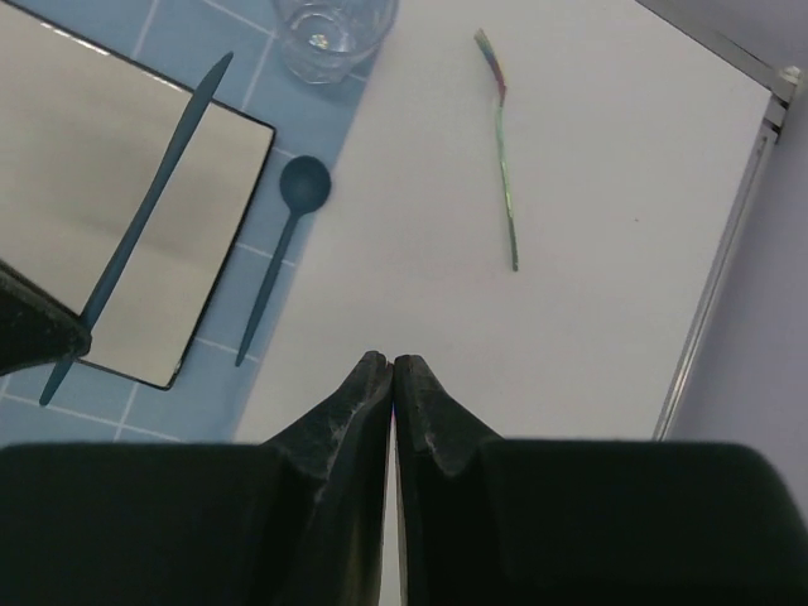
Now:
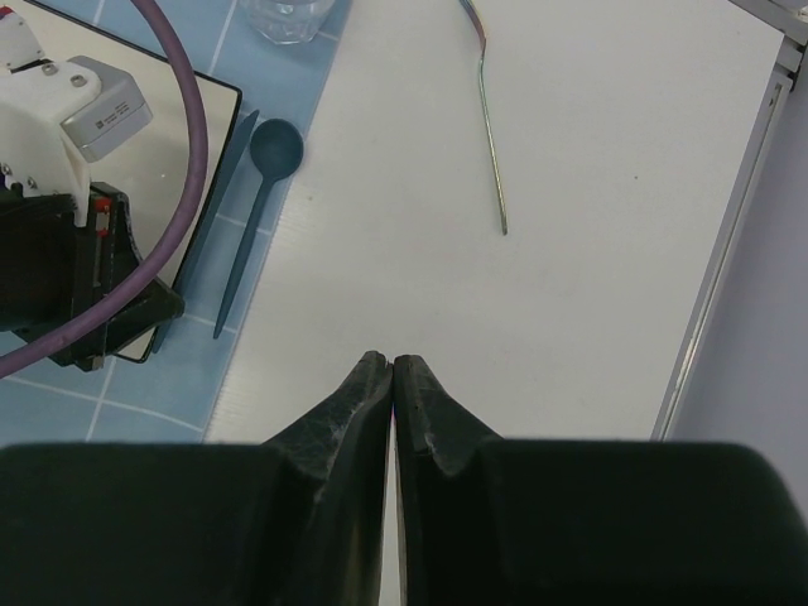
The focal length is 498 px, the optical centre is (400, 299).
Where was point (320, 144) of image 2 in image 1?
[345, 181]
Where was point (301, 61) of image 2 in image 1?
[331, 100]
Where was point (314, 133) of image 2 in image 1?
[341, 169]
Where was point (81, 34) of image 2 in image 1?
[119, 67]
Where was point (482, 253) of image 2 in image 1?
[494, 288]
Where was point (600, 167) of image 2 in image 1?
[604, 209]
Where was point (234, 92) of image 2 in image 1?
[268, 130]
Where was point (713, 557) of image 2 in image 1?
on the gripper
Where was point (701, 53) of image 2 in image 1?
[698, 107]
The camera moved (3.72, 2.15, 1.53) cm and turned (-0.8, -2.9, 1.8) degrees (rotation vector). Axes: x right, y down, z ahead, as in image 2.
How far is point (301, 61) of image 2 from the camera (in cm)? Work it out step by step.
Same point in image 1: (331, 100)
Lens distortion: small
Without the rotation = (331, 100) rotated by (0.8, 2.9, -1.8) degrees = (350, 95)
Disparity in x = 350 - 301 = 49 px
Pixels from centre = 350 - 400 = -50 px
Depth = (focal length * move right - pixels from centre * move ahead) / disparity = (498 * 3.72 - (-50) * 1.53) / 49 = (1852.56 - (-76.5)) / 49 = 1929.06 / 49 = 39.4 cm
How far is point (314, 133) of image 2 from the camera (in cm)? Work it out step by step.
Same point in image 1: (341, 169)
Lens distortion: small
Without the rotation = (341, 169) rotated by (0.8, 2.9, -1.8) degrees = (362, 164)
Disparity in x = 362 - 314 = 48 px
Pixels from centre = 362 - 400 = -38 px
Depth = (focal length * move right - pixels from centre * move ahead) / disparity = (498 * 3.72 - (-38) * 1.53) / 48 = (1852.56 - (-58.14)) / 48 = 1910.7 / 48 = 39.8 cm
